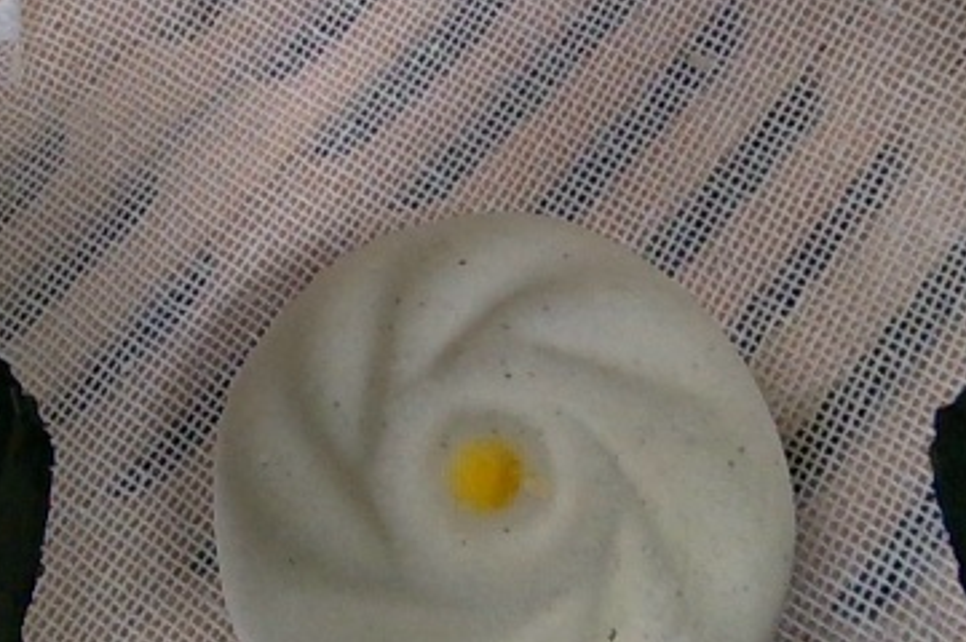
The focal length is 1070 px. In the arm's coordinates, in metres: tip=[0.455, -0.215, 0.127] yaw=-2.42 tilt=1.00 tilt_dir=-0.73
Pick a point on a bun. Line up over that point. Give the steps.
Bun: at (501, 504)
Going straight down, the gripper lands at: (477, 438)
Offset right in the picture ~ 0.002 m
Offset up in the picture ~ -0.008 m
Picture right, in the arm's axes = (cos(yaw), sin(yaw)) = (cos(-2.42), sin(-2.42)) = (-0.751, -0.661)
Picture up, in the arm's axes = (-sin(yaw), cos(yaw)) = (0.661, -0.751)
Move = offset right * picture right + offset up * picture up = 0.002 * (-0.751, -0.661) + (-0.008) * (0.661, -0.751) = (-0.007, 0.005) m
Goal = tip + move = (0.455, -0.215) + (-0.007, 0.005) = (0.448, -0.210) m
Length of the move = sqrt((-0.007)**2 + 0.005**2) = 0.009 m
Lined up before the move (within 0.02 m)? 0.009 < 0.02, so yes
